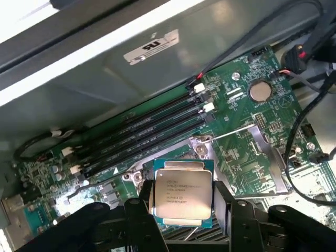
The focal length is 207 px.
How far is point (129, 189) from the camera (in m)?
0.223
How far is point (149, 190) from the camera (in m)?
0.127
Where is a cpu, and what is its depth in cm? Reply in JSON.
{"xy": [181, 189], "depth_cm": 14.0}
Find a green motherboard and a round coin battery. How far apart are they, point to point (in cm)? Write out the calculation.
Green motherboard: pixel (247, 115), depth ≈ 21.2 cm
Round coin battery: pixel (260, 91), depth ≈ 20.5 cm
Difference in the image plane ≈ 2.7 cm
Depth difference = 21.2 - 20.5 = 0.7 cm
Total distance = √(difference in the image plane² + depth difference²) = √(2.7² + 0.7²) = 2.8 cm
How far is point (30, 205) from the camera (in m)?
0.230
